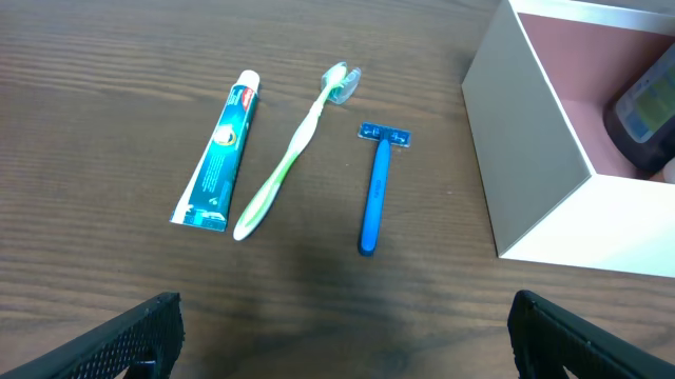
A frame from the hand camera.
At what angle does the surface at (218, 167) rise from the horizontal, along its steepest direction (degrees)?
7°.
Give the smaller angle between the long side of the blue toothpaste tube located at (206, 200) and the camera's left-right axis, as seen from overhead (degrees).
79°.
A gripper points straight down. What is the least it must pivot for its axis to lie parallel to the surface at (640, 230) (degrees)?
0°.
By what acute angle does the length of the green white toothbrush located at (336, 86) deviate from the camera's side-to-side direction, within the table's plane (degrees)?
65°.
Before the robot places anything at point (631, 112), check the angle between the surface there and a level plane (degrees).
89°.
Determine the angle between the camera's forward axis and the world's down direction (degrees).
36°.
